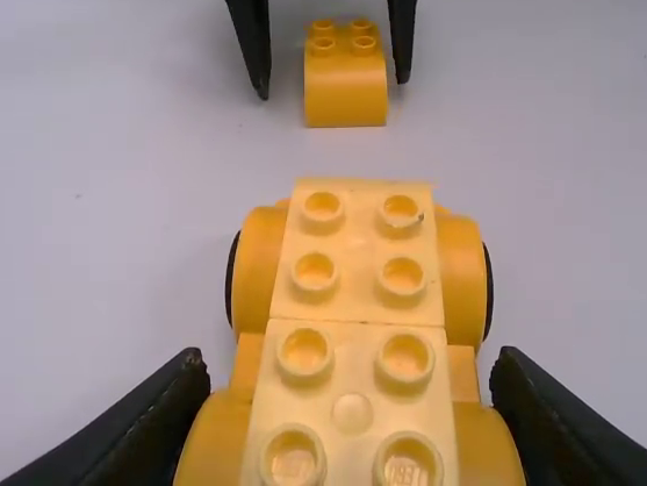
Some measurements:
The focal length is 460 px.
Does a 7.1 centimeters opening suffice to grasp the yellow block located at x=345, y=91 across its width? Return a boolean.
=> True
How far from the car located at x=360, y=265 is the yellow block located at x=345, y=91 in centimeters? Just the number.
=> 10.3
How far from the camera would you say the yellow block located at x=345, y=91 is in centimeters? Just the number.
=> 17.4
